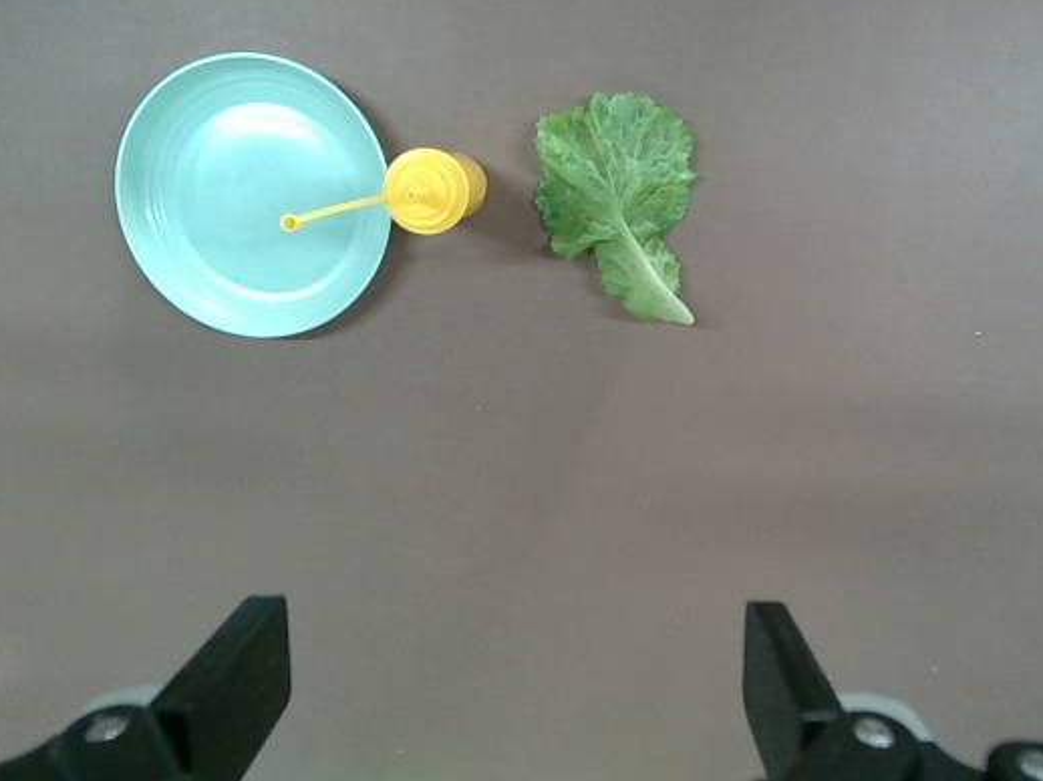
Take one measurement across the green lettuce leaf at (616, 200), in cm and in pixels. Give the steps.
Actual size ≈ 14.0 cm
Edge pixels: (616, 95), (616, 294)
Size in the image = 294 - 95 = 199 px
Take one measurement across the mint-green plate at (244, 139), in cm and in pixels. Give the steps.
Actual size ≈ 20.1 cm
Edge pixels: (241, 52), (262, 338)
Size in the image = √((262 - 241)² + (338 - 52)²) = 287 px
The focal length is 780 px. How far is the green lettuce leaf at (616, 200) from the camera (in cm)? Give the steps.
Depth = focal length · actual size / size in the image = 780 · 14.0 / 199 = 54.9 cm
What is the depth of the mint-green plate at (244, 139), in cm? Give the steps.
Depth = focal length · actual size / size in the image = 780 · 20.1 / 287 = 54.6 cm
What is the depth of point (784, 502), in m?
0.607
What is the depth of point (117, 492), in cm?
62.1
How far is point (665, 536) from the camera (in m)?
0.615
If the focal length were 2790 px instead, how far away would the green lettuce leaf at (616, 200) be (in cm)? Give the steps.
Depth = focal length · actual size / size in the image = 2790 · 14.0 / 199 = 196.3 cm
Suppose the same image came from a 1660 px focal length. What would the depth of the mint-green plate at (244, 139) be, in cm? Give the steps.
Depth = focal length · actual size / size in the image = 1660 · 20.1 / 287 = 116.3 cm
